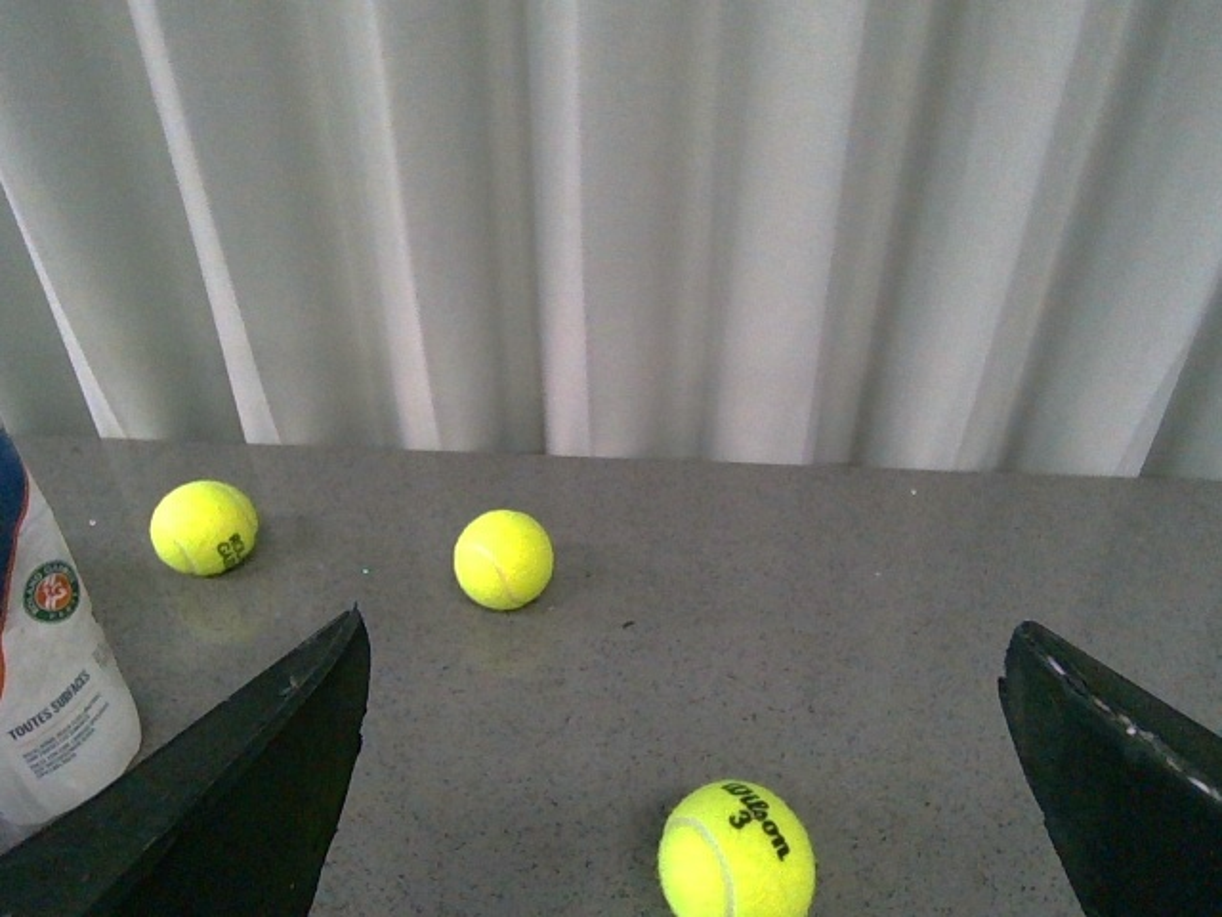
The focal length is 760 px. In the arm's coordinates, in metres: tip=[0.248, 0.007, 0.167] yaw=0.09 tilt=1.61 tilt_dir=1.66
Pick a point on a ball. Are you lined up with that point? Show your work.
Ball: at (736, 854)
Going straight down, the gripper lands: below the picture
Gap right in the picture ~ 0.036 m
Gap up in the picture ~ 0.118 m
Picture right, in the arm's axes = (cos(yaw), sin(yaw)) = (cos(0.09), sin(0.09)) = (0.996, 0.090)
Picture up, in the arm's axes = (-sin(yaw), cos(yaw)) = (-0.090, 0.996)
Move = gap right * picture right + gap up * picture up = 0.036 * (0.996, 0.090) + 0.118 * (-0.090, 0.996) = (0.025, 0.121) m
Goal = tip + move = (0.248, 0.007) + (0.025, 0.121) = (0.273, 0.128) m
Length of the move = sqrt(0.025**2 + 0.121**2) = 0.124 m
Lined up (within 0.02 m)? 0.124 >= 0.02, so no
